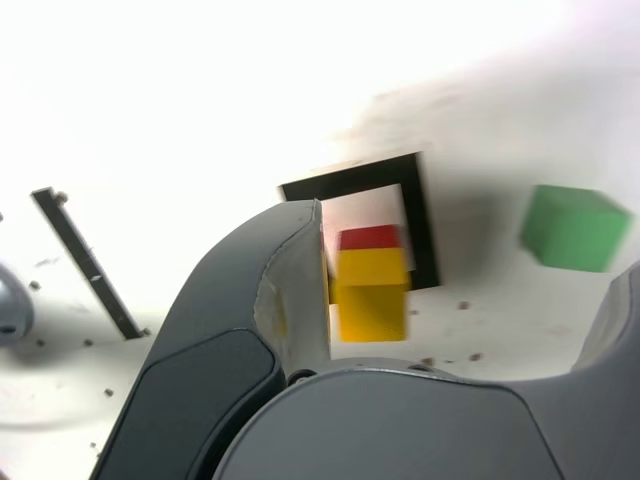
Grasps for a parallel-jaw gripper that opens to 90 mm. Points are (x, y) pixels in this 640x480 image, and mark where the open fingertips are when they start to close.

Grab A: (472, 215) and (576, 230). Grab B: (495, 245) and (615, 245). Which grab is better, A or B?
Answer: B

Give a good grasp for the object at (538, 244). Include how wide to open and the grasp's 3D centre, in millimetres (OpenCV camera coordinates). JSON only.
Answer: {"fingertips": [[543, 270], [593, 166]], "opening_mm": 75, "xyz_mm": [161, -12, 250]}

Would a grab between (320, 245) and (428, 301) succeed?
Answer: Yes

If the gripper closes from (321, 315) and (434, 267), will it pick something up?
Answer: Yes

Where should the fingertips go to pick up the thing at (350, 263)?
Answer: [[321, 286], [421, 279]]

